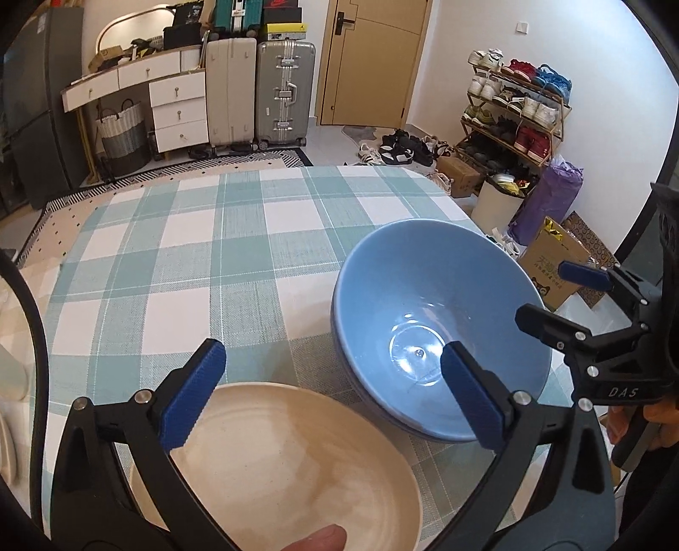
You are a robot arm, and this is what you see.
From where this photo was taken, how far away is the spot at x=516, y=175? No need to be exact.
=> Around 151 cm.
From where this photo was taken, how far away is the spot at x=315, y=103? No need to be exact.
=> Around 236 cm.
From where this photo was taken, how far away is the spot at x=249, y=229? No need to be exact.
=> Around 40 cm.
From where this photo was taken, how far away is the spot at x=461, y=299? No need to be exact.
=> Around 28 cm.
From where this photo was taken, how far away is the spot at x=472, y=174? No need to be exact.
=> Around 168 cm.
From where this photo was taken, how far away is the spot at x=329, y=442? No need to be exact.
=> Around 20 cm.
